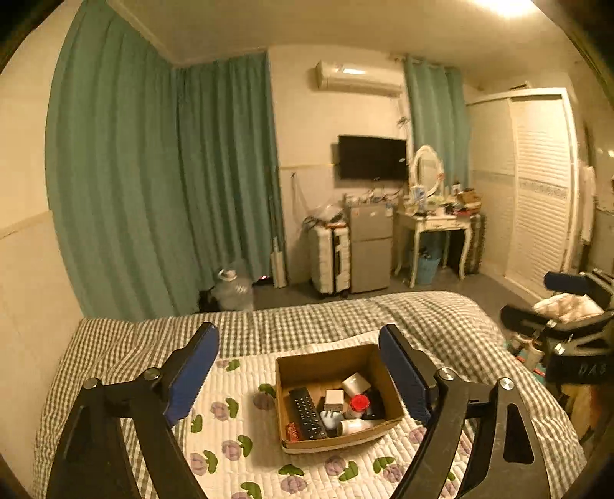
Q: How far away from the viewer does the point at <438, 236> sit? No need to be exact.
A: In this image, the depth of the point at <438, 236> is roughly 232cm.
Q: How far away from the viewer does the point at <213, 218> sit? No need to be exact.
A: In this image, the depth of the point at <213, 218> is roughly 224cm.
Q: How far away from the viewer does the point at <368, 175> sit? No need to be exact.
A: In this image, the depth of the point at <368, 175> is roughly 213cm.
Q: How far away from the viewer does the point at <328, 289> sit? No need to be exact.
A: In this image, the depth of the point at <328, 289> is roughly 210cm.
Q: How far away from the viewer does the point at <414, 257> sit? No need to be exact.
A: In this image, the depth of the point at <414, 257> is roughly 205cm.
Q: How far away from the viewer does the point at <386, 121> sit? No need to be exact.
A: In this image, the depth of the point at <386, 121> is roughly 200cm.
